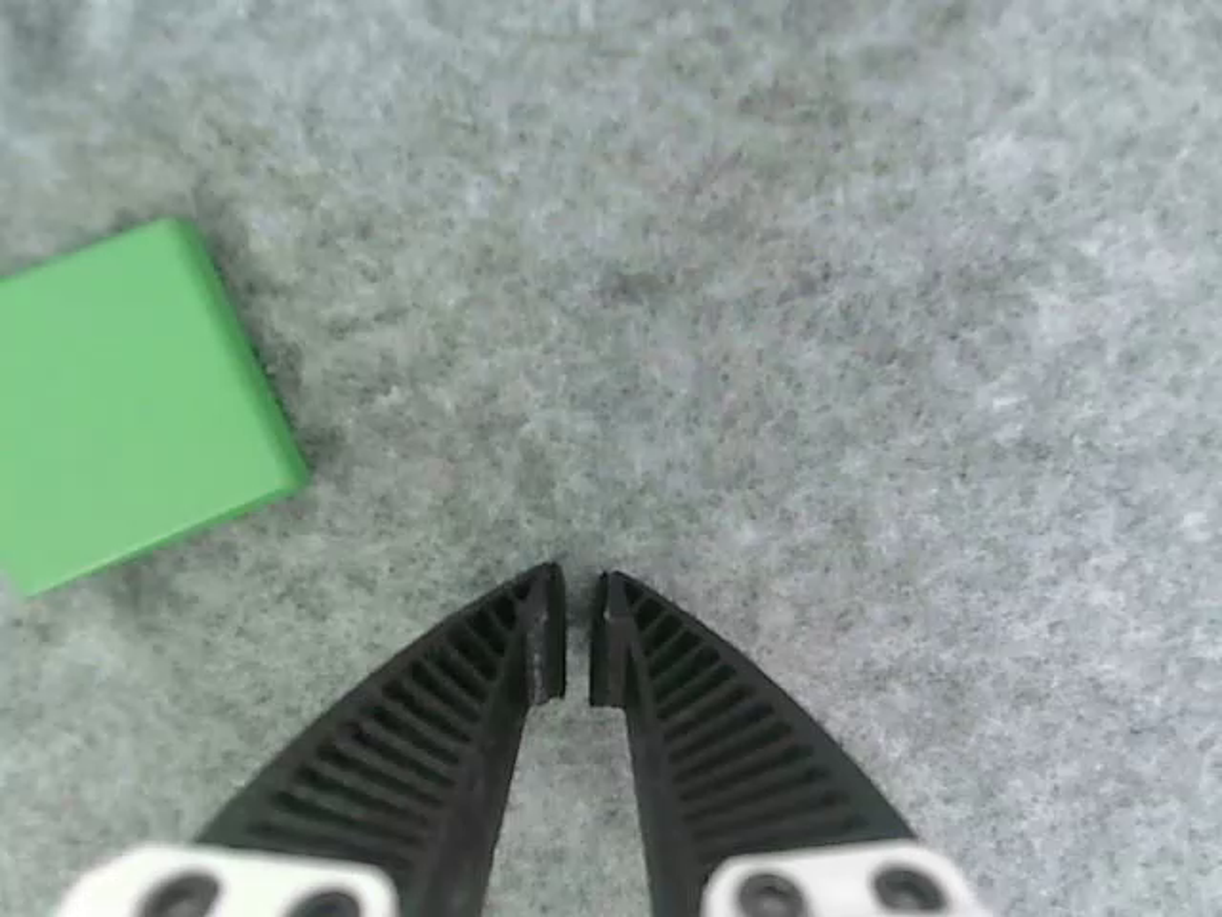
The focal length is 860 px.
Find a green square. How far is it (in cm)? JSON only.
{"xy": [126, 400], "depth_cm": 10.2}
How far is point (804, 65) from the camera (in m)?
0.116
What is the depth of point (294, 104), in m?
0.111
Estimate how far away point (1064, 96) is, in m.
0.121
